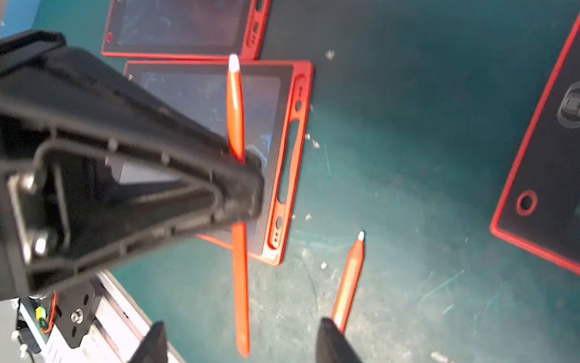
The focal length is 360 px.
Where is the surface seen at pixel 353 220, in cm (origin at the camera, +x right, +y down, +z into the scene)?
(4.0, 2.3, 25.4)

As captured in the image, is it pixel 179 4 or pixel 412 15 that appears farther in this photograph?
pixel 179 4

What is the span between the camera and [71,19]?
43.1 cm

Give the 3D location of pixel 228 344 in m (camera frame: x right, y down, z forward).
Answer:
(-0.050, 0.117, 0.288)

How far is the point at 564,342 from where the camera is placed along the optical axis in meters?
0.21

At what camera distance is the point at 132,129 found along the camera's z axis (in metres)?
0.10

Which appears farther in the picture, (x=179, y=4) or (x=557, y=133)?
(x=179, y=4)

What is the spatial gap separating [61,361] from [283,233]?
0.998 feet

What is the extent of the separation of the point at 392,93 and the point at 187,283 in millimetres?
219

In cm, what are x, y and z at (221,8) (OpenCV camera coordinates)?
(-6.5, -15.1, 31.5)

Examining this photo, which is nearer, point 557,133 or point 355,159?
point 557,133

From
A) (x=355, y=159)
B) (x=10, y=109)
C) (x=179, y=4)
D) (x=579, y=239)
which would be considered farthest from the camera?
(x=179, y=4)

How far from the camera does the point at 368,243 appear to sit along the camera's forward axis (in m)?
0.25

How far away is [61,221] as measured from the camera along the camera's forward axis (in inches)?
4.07

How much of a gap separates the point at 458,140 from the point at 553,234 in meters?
0.06

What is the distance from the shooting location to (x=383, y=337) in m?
0.24

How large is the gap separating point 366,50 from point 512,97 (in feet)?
0.29

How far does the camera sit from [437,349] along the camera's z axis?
229mm

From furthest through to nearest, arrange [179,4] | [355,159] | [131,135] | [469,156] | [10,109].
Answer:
[179,4]
[355,159]
[469,156]
[131,135]
[10,109]

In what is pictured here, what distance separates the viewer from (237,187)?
0.401 feet

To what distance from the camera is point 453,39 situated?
0.769ft

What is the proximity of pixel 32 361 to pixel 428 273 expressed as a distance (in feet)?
1.43

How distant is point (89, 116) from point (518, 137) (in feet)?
0.72
